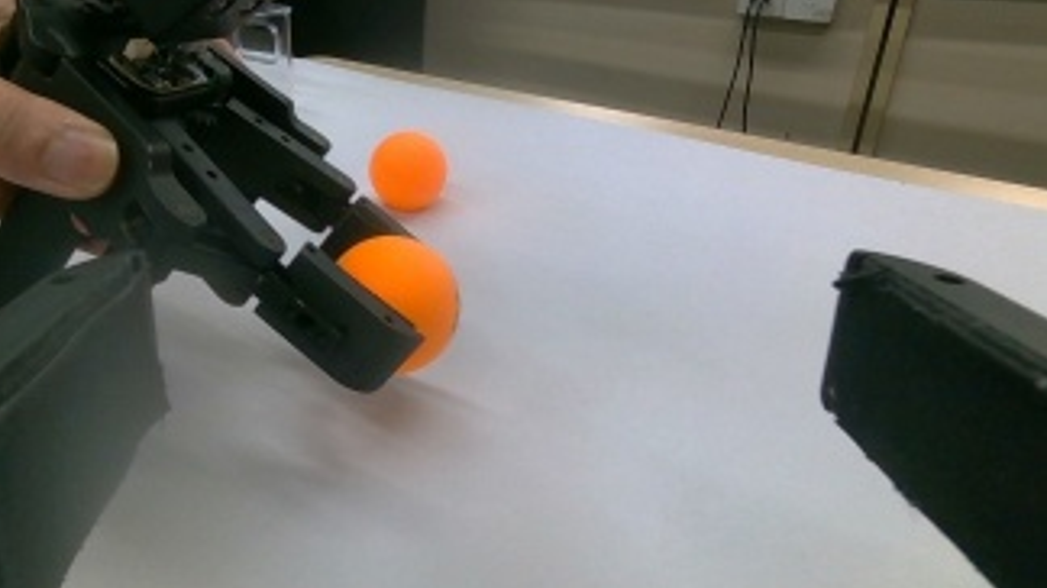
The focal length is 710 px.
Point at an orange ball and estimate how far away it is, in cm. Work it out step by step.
Location: (395, 266)
Endpoints: (378, 236), (443, 348)
Span in pixels = sqrt((443 - 378)^2 + (348 - 236)^2) = 129 px
Physical span: about 3.6 cm
Distance from the camera = focal length * physical span / span in pixels = 710 * 3.6 / 129 = 19.8 cm
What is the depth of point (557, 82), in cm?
181.2
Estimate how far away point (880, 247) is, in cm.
31.9
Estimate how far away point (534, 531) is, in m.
0.181
